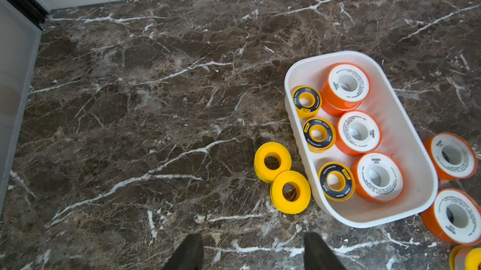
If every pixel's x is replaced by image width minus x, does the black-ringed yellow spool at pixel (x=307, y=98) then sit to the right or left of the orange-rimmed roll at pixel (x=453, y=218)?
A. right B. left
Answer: A. right
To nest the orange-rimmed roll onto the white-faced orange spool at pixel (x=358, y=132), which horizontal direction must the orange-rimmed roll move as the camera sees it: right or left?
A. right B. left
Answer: B. left
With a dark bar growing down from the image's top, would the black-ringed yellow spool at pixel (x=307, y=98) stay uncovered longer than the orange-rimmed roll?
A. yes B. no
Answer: B. no
